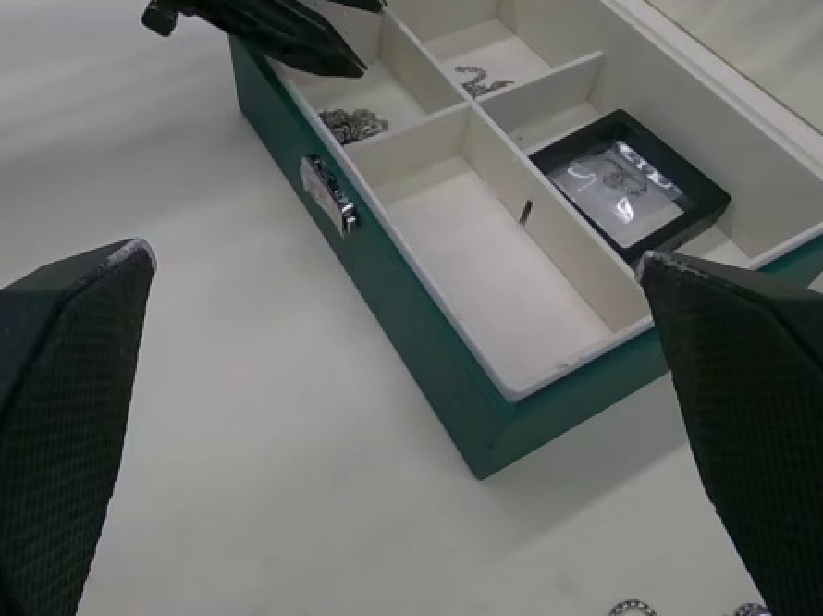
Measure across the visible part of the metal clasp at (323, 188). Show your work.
Real span ≈ 3.5 cm
Edge pixels: (302, 159), (354, 229)
Span in pixels = √((354 - 302)² + (229 - 159)²) = 87 px
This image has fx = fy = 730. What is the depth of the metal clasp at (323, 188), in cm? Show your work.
Distance from the camera = focal length × real span / span in pixels = 730 × 3.5 / 87 = 29.4 cm
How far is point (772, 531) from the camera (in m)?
0.075
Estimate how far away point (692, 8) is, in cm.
32.2
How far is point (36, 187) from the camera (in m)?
0.341
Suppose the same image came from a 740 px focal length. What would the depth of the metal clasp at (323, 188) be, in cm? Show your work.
Distance from the camera = focal length × real span / span in pixels = 740 × 3.5 / 87 = 29.8 cm
